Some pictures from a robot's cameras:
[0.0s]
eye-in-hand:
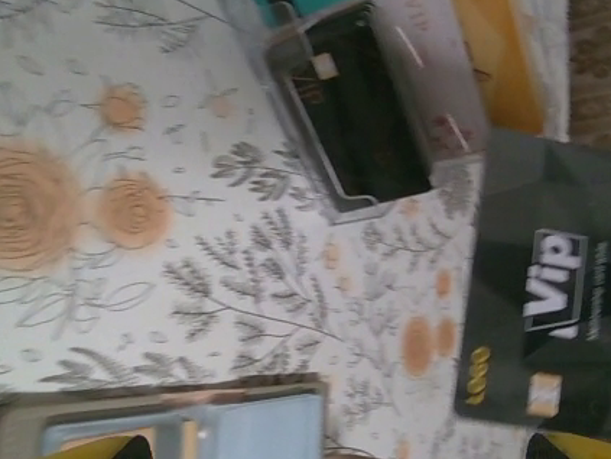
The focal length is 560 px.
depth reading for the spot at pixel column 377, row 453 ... 0.326 m
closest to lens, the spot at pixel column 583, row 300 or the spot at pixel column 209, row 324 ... The spot at pixel column 583, row 300
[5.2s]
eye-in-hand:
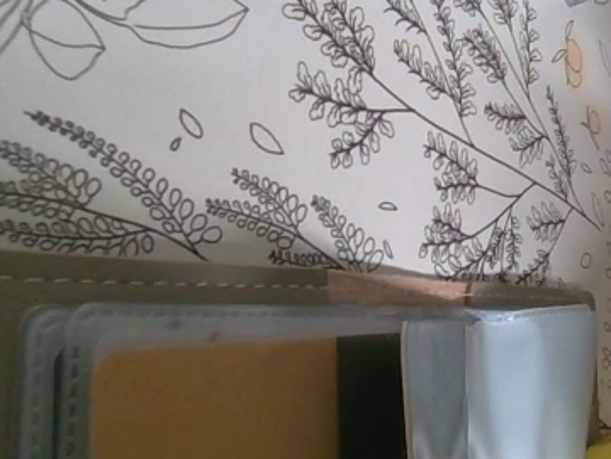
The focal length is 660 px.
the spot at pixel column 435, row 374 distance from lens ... 0.122 m
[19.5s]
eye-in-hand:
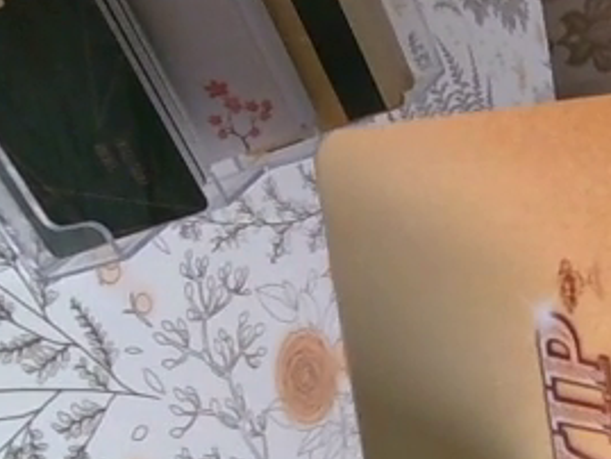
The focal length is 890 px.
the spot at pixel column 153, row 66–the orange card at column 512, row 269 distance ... 0.176 m
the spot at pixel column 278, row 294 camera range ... 0.359 m
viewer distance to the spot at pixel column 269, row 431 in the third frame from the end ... 0.246 m
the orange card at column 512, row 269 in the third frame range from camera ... 0.088 m
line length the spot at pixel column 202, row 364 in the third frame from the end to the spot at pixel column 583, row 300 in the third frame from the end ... 0.149 m
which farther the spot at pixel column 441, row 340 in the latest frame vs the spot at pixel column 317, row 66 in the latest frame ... The spot at pixel column 317, row 66 in the latest frame
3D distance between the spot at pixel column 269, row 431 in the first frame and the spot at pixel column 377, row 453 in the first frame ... 0.109 m
